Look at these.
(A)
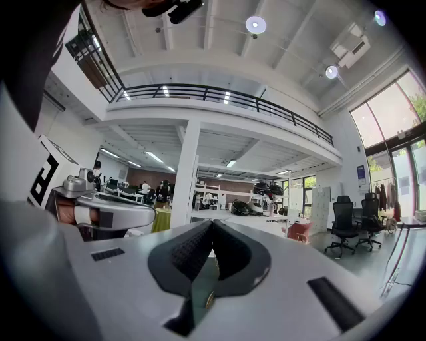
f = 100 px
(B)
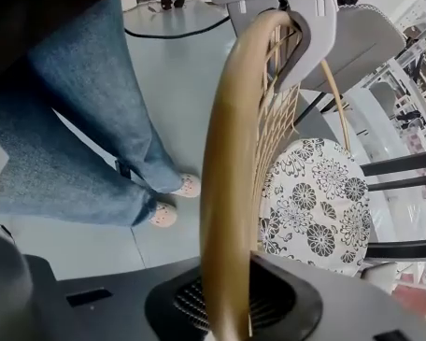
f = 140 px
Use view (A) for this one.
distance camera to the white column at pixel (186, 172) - 1.58 meters
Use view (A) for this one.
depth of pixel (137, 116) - 1.65 meters
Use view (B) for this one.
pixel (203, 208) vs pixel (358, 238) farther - pixel (358, 238)
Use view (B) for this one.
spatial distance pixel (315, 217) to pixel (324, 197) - 0.07 meters
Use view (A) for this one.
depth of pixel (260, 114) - 1.93 meters
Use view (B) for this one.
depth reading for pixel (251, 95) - 0.07 meters
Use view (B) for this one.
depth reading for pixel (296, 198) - 0.30 meters
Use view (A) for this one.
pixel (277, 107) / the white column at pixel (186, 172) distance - 3.24 meters
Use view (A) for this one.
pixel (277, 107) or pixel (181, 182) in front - pixel (181, 182)
